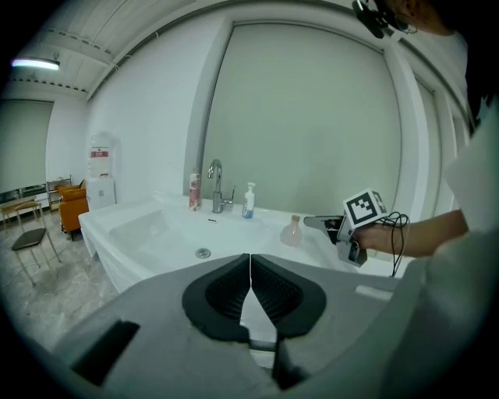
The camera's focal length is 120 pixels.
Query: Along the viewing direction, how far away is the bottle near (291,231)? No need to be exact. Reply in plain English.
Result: That's 402 millimeters.
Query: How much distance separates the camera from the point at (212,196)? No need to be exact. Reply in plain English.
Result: I'd estimate 819 millimeters.
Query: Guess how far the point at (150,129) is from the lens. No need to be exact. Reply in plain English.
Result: 657 millimeters or so.
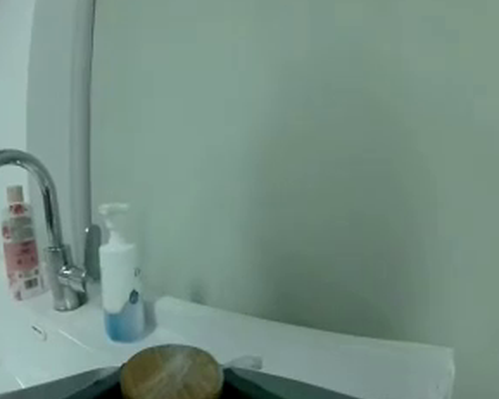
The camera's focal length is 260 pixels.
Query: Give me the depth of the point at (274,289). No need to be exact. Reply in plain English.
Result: 430 millimeters from the camera.
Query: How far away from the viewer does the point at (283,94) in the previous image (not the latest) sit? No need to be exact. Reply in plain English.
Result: Its depth is about 641 millimeters.
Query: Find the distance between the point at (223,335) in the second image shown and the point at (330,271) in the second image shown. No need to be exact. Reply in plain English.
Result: Approximately 204 millimeters.
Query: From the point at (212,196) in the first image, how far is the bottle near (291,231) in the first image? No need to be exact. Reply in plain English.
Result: About 608 millimeters.
